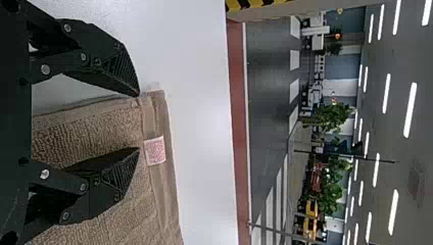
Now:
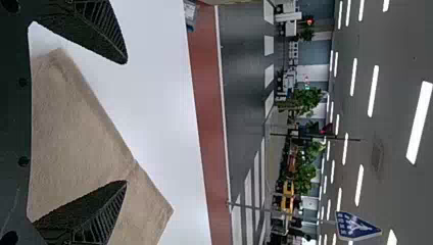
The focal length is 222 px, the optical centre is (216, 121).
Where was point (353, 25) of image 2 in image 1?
[386, 38]
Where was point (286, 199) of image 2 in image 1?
[309, 220]
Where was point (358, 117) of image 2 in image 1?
[392, 137]
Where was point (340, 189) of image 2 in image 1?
[370, 214]
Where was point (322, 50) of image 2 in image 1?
[350, 64]
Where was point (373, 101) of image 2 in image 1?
[409, 121]
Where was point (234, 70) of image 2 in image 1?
[259, 86]
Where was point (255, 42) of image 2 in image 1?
[281, 57]
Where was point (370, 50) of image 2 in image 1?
[406, 66]
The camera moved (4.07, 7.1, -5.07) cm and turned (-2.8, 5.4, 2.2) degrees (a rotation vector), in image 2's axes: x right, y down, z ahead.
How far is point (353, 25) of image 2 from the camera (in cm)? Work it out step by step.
In image 1: (386, 38)
Lens distortion: small
Without the rotation = (386, 38) rotated by (2.8, -5.4, -2.2) degrees = (355, 25)
Disparity in x = 355 - 353 = 2 px, too small to triangulate
Estimated depth ≈ 794.5 cm
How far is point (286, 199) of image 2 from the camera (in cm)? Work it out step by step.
In image 1: (309, 220)
Lens distortion: small
Without the rotation = (309, 220) rotated by (2.8, -5.4, -2.2) degrees = (287, 201)
Disparity in y = 201 - 199 = 2 px, too small to triangulate
Estimated depth ≈ 824.6 cm
